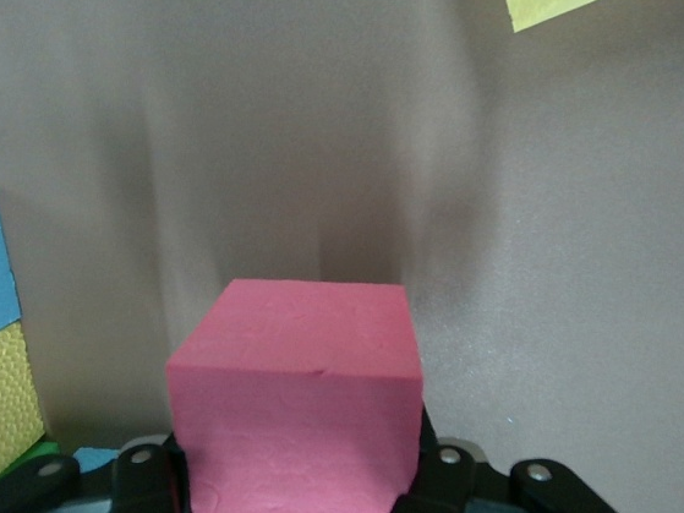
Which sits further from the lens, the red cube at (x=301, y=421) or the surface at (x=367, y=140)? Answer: surface at (x=367, y=140)
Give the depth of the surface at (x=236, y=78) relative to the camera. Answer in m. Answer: 0.164
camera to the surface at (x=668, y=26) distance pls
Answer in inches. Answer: 5.6
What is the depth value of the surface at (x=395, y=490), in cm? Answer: 11.5
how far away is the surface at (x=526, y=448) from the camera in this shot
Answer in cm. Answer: 19.5
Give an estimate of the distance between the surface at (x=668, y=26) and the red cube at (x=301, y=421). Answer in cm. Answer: 15.7
